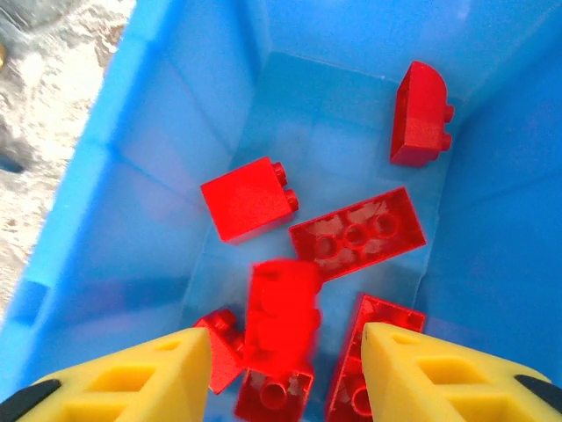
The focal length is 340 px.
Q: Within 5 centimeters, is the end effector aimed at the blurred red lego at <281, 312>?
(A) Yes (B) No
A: (A) Yes
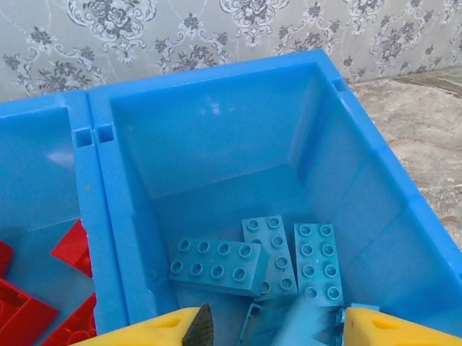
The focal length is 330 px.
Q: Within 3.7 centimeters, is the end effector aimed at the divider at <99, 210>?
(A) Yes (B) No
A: (B) No
